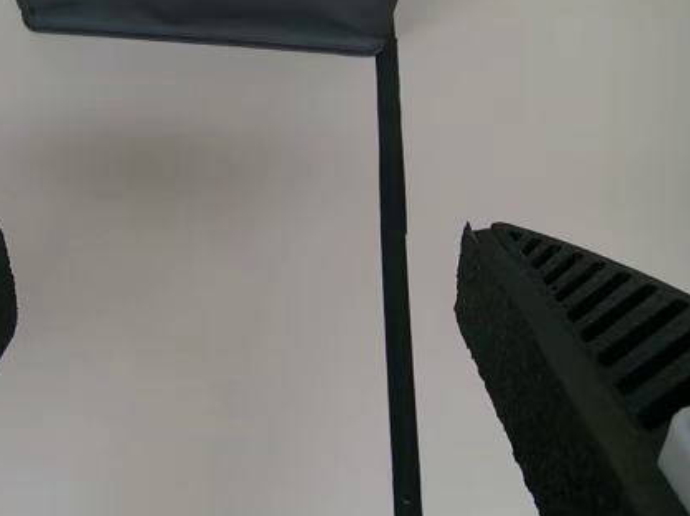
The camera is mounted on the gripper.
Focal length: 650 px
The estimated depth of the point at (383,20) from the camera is 19.6in.
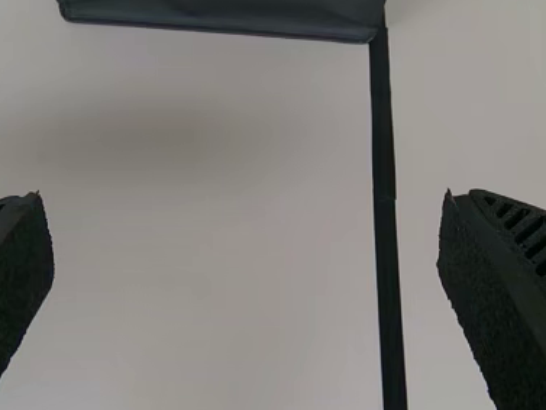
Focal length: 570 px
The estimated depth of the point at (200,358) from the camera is 16.3in.
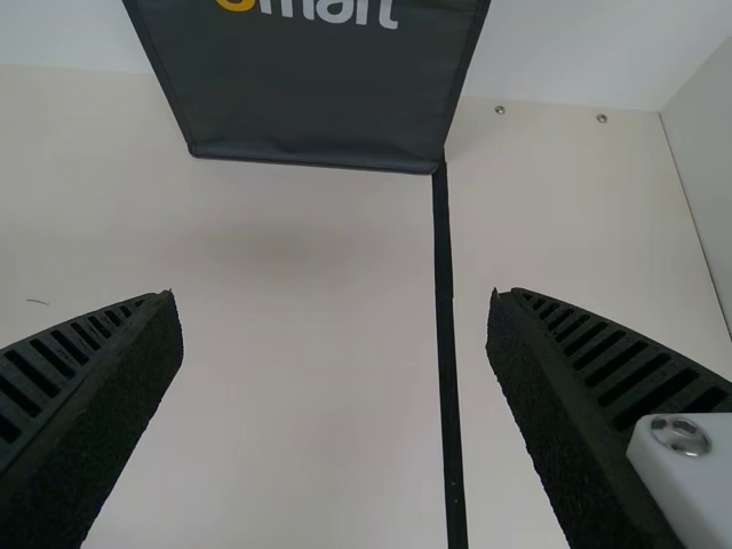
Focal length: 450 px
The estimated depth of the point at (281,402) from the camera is 16.2in.
